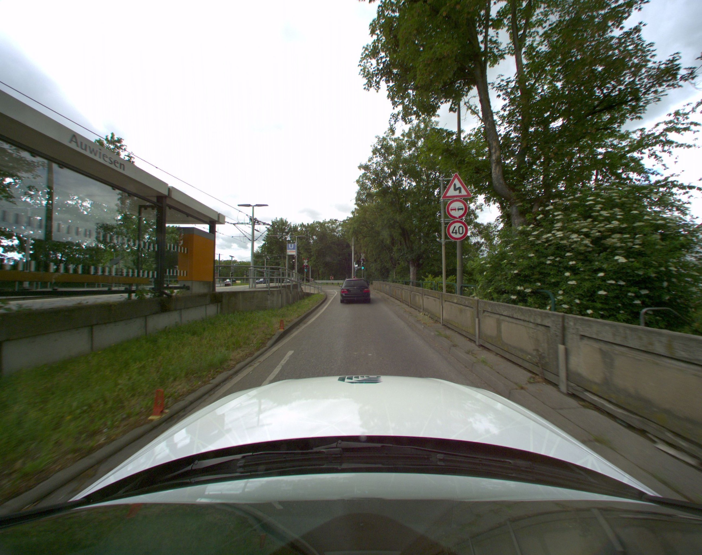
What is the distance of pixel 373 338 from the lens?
650cm

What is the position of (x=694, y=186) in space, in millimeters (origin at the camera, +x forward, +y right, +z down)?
(9505, 12238, -3209)

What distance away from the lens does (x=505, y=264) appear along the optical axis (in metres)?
8.92

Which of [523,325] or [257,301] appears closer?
[523,325]

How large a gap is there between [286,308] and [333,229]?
4584 cm

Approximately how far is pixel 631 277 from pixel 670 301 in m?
1.90

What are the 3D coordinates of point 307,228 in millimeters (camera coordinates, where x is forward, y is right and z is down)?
(50473, -9251, -9048)

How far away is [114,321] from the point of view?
201 inches

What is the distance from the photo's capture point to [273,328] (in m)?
6.94

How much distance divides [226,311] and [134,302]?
148 inches

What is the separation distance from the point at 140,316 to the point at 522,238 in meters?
10.3

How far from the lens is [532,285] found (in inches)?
285

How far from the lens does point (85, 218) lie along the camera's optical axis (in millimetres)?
21624

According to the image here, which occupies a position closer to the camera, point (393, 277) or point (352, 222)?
point (352, 222)

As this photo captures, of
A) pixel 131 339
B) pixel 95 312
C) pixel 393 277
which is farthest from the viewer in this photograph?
pixel 393 277

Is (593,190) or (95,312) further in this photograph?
(593,190)

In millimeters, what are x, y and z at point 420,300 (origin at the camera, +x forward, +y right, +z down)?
(9780, 2394, 894)

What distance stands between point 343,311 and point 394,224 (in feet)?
42.0

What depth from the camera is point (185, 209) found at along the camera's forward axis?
305 inches

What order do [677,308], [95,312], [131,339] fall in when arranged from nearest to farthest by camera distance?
[95,312] < [131,339] < [677,308]

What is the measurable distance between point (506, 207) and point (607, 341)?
27.2ft

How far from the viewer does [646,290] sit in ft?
20.8

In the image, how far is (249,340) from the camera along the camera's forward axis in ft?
19.3
